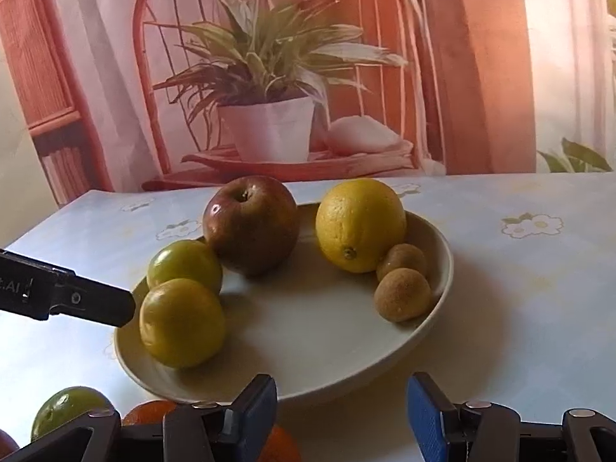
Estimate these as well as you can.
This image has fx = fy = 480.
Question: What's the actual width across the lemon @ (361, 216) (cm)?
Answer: 5.5 centimetres.

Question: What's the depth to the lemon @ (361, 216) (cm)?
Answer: 26.1 centimetres.

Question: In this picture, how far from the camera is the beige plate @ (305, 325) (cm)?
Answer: 25.7 centimetres.

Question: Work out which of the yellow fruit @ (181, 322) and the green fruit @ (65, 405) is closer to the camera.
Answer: The green fruit.

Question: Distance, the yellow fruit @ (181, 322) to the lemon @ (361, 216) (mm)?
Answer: 112 millimetres.

